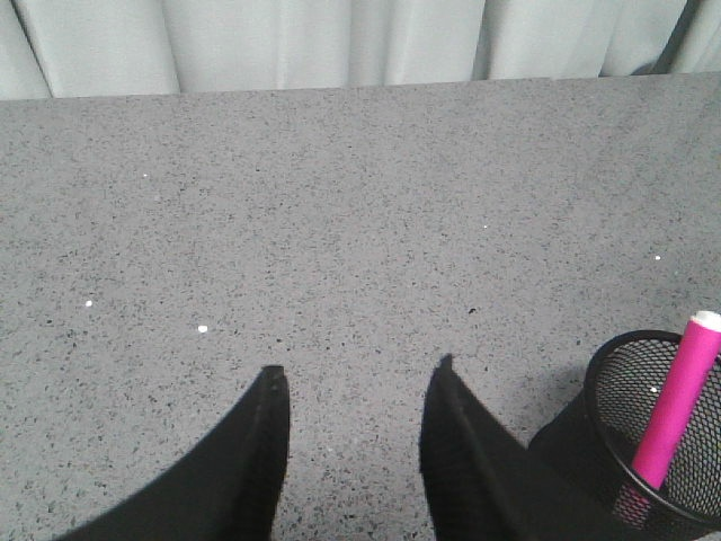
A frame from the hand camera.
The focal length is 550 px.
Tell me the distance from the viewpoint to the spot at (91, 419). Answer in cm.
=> Approximately 30.5 cm.
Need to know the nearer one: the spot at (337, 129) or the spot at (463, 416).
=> The spot at (463, 416).
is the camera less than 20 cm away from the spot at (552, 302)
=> No.
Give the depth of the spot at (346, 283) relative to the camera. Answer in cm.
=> Approximately 38.6 cm.
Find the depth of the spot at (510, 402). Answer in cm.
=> Approximately 34.2 cm.
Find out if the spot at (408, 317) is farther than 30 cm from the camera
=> Yes.
